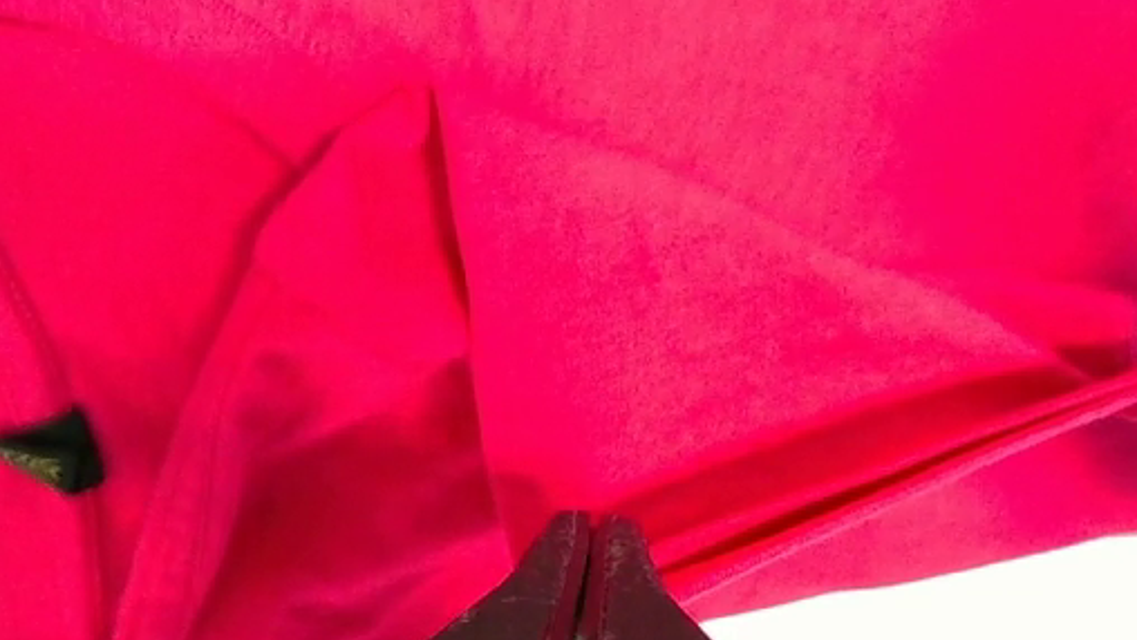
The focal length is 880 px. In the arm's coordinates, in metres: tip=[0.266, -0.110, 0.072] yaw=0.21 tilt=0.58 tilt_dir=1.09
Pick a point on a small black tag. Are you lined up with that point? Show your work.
Small black tag: pixel (54, 450)
Spot straight below the gripper: (529, 442)
Gap right in the image ≈ -0.087 m
Gap up in the image ≈ 0.008 m
Image right, in the arm's axes = (cos(yaw), sin(yaw)) = (cos(0.21), sin(0.21)) = (0.978, 0.208)
Image up, in the arm's axes = (-sin(yaw), cos(yaw)) = (-0.208, 0.978)
Move = gap right × image right + gap up × image up = -0.087 × (0.978, 0.208) + 0.008 × (-0.208, 0.978) = (-0.087, -0.010) m
New position = tip + move = (0.266, -0.110) + (-0.087, -0.010) = (0.179, -0.120) m
Distance to move = √((-0.087)² + (-0.010)²) = 0.088 m
Lined up (within 0.02 m)? 0.088 ≥ 0.02, so no
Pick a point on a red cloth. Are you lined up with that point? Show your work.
Red cloth: pixel (791, 229)
Spot straight below the gripper: (529, 442)
Gap right in the image ≈ 0.068 m
Gap up in the image ≈ 0.036 m
Image right, in the arm's axes = (cos(yaw), sin(yaw)) = (cos(0.21), sin(0.21)) = (0.978, 0.208)
Image up, in the arm's axes = (-sin(yaw), cos(yaw)) = (-0.208, 0.978)
Move = gap right × image right + gap up × image up = 0.068 × (0.978, 0.208) + 0.036 × (-0.208, 0.978) = (0.059, 0.049) m
New position = tip + move = (0.266, -0.110) + (0.059, 0.049) = (0.325, -0.061) m
Distance to move = √(0.059² + 0.049²) = 0.077 m
Lined up (within 0.02 m)? 0.077 ≥ 0.02, so no
